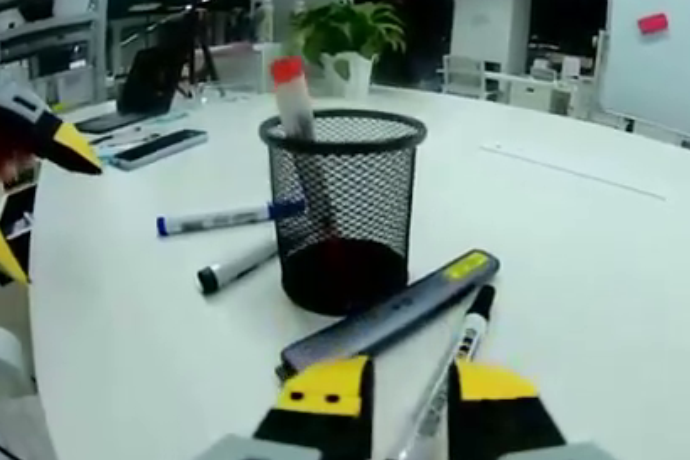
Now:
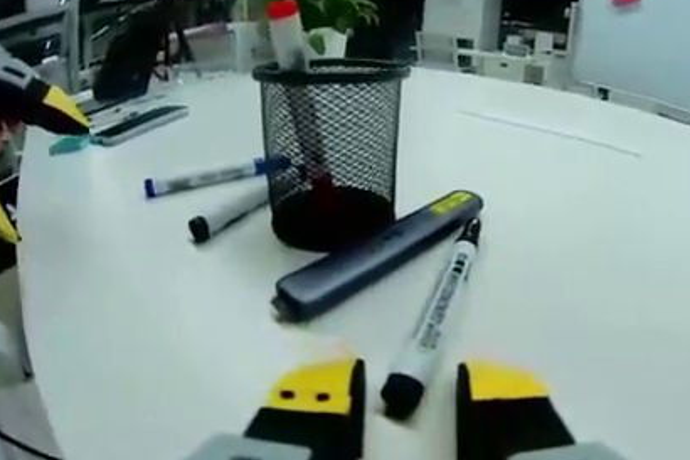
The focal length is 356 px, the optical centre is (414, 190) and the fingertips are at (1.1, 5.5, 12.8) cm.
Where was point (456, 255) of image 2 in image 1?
[465, 330]
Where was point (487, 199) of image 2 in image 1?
[503, 258]
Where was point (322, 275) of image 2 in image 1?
[327, 345]
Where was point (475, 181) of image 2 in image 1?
[494, 225]
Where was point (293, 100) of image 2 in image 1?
[300, 167]
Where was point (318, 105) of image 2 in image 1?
[326, 174]
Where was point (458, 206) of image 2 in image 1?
[472, 271]
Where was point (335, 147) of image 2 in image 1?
[344, 211]
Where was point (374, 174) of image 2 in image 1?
[385, 239]
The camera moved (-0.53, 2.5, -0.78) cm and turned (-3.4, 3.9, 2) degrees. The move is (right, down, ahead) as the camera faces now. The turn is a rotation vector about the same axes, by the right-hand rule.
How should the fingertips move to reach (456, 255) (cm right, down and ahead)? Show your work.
In image 1: (465, 330)
Lens distortion: too large to triangulate
Depth by eye ≈ 17.8 cm
Right of the camera = (x - centre x) × depth / focal length = (456 - 414) × 17.8 / 356 = 2.1 cm
Down from the camera = (y - centre y) × depth / focal length = (255 - 190) × 17.8 / 356 = 3.2 cm
Offset = (right, down, depth) - fingertips = (2.1, 3.2, 17.8) - (1.1, 5.5, 12.8) = (1.0, -2.3, 5.0) cm
Between the fingers? no
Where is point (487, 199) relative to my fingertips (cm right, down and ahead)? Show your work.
In image 1: (503, 258)
Lens distortion: small
Without the rotation = (503, 258) rotated by (3.4, -3.9, -2) degrees = (479, 233)
Disparity in y = 233 - 199 = 34 px
Pixels from centre = 233 - 190 = 43 px
Depth = (focal length × move down - pixels from centre × move ahead) / disparity = (356 × 2.5 - 43 × (-0.78)) / 34 = (890 - (-33.54)) / 34 = 923.54 / 34 = 27.2 cm
Right of the camera = (x - centre x) × depth / focal length = (487 - 414) × 27.2 / 356 = 5.6 cm
Down from the camera = (y - centre y) × depth / focal length = (199 - 190) × 27.2 / 356 = 0.7 cm
Offset = (right, down, depth) - fingertips = (5.6, 0.7, 27.2) - (1.1, 5.5, 12.8) = (4.5, -4.8, 14.4) cm
Between the fingers? no
